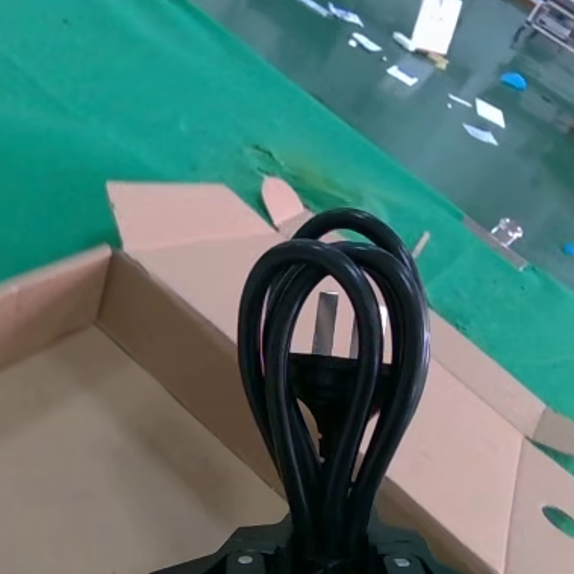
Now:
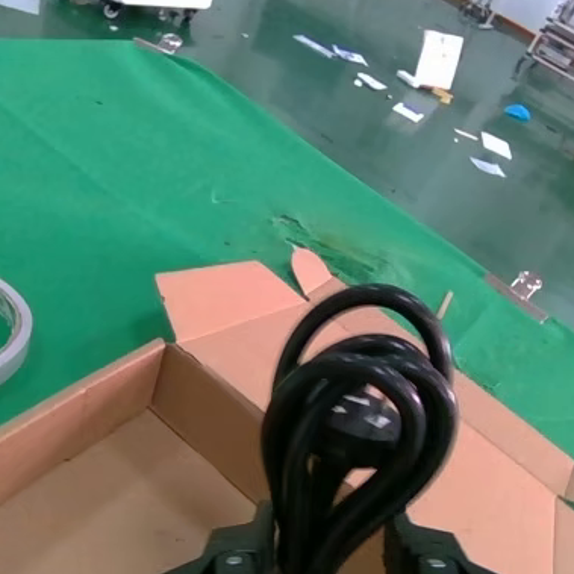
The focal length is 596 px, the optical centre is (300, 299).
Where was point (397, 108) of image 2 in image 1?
[392, 71]
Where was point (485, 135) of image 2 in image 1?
[479, 102]
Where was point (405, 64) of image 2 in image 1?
[402, 27]
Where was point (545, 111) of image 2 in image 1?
[542, 82]
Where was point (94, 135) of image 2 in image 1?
[58, 53]
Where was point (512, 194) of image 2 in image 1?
[504, 163]
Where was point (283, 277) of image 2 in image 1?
[251, 204]
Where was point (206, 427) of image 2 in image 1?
[154, 342]
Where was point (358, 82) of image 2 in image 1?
[352, 42]
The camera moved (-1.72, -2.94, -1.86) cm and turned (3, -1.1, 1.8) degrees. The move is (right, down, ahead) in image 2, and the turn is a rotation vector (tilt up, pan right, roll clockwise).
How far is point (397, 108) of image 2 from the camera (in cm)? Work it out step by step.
In image 1: (392, 71)
Lens distortion: small
With the camera's turn undone = (392, 71) rotated by (-3, 1.1, -1.8) degrees = (395, 103)
Parallax in y = 103 - 108 = -5 px, too small to triangulate
Depth ≈ 342.0 cm
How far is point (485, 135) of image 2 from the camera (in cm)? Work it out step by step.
In image 1: (479, 102)
Lens distortion: small
With the camera's turn undone = (479, 102) rotated by (-3, 1.1, -1.8) degrees = (483, 129)
Parallax in y = 129 - 135 = -6 px, too small to triangulate
Depth ≈ 366.8 cm
